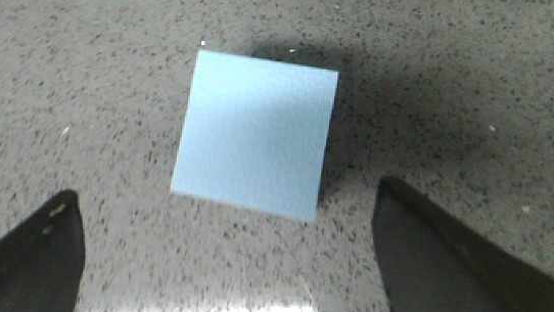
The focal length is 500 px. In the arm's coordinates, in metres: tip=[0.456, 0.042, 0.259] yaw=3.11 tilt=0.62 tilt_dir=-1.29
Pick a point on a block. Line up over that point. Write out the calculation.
Block: at (250, 152)
Going straight down, the gripper lands at: (283, 213)
Error right in the image ≈ -0.012 m
Error up in the image ≈ 0.025 m
Image right, in the arm's axes = (cos(yaw), sin(yaw)) = (cos(3.11), sin(3.11)) = (-1.000, 0.032)
Image up, in the arm's axes = (-sin(yaw), cos(yaw)) = (-0.032, -1.000)
Move = error right × image right + error up × image up = -0.012 × (-1.000, 0.032) + 0.025 × (-0.032, -1.000) = (0.011, -0.025) m
Target = tip + move = (0.456, 0.042) + (0.011, -0.025) = (0.467, 0.017) m
Distance to move = √(0.011² + (-0.025)²) = 0.027 m
Lined up already (within 0.02 m)? 0.027 ≥ 0.02, so no
